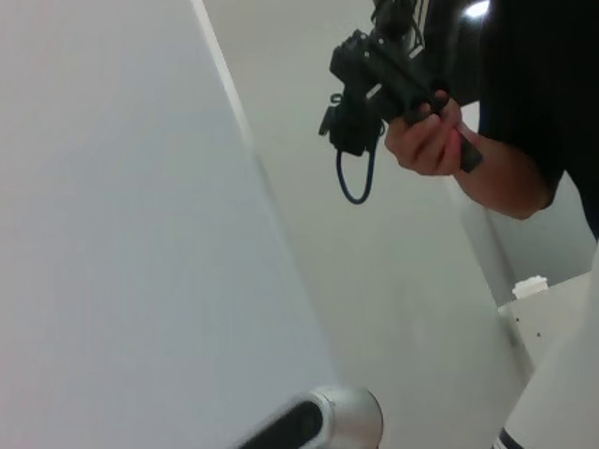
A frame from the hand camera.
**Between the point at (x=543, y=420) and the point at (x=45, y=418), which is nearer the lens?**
For the point at (x=45, y=418) versus the point at (x=543, y=420), closer to the camera is the point at (x=543, y=420).

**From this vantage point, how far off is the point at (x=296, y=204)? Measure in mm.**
The camera is separated from the point at (x=296, y=204) by 1972 millimeters.

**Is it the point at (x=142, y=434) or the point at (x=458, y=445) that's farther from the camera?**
Measured from the camera, the farther of the point at (x=142, y=434) and the point at (x=458, y=445) is the point at (x=458, y=445).

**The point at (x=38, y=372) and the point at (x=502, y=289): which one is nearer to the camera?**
Comparing the point at (x=38, y=372) with the point at (x=502, y=289), the nearer to the camera is the point at (x=38, y=372).

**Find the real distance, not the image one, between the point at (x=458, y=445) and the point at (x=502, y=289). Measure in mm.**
The actual distance between the point at (x=458, y=445) and the point at (x=502, y=289) is close to 2322 millimeters.

